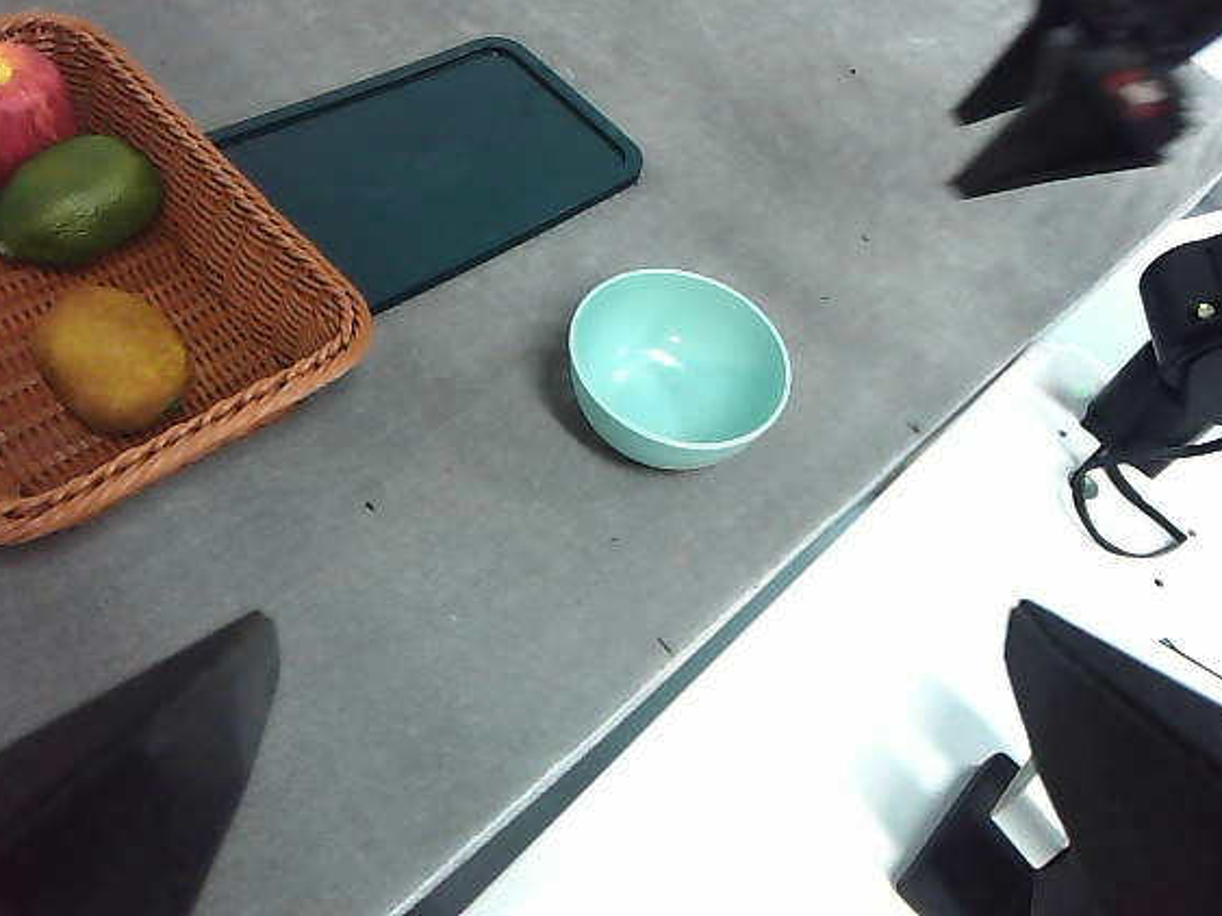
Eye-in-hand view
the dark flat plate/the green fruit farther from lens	the dark flat plate
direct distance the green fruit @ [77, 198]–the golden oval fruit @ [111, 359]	10.0 cm
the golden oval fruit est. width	6.8 cm
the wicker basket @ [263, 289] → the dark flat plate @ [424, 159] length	17.2 cm
